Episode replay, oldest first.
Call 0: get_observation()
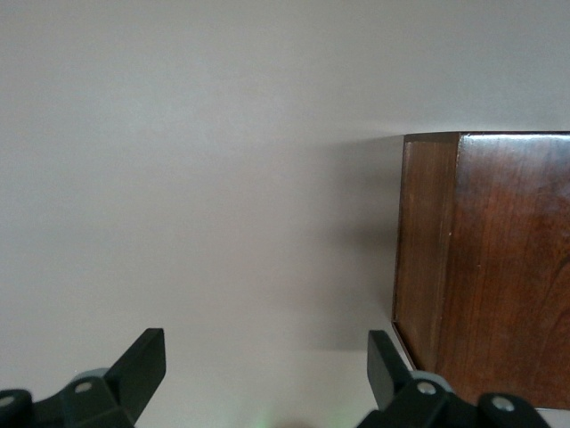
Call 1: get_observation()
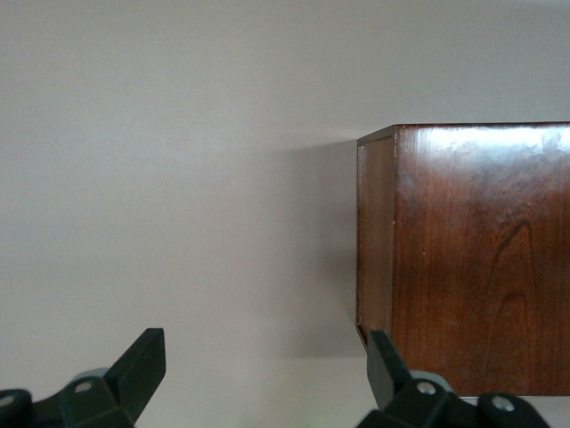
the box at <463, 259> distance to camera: 0.41 m
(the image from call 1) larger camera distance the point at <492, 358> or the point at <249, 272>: The point at <249, 272>
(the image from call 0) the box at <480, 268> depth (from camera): 0.40 m
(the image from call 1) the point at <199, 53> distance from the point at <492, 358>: 0.63 m
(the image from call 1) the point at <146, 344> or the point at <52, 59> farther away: The point at <52, 59>
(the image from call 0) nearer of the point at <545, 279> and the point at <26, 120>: The point at <545, 279>
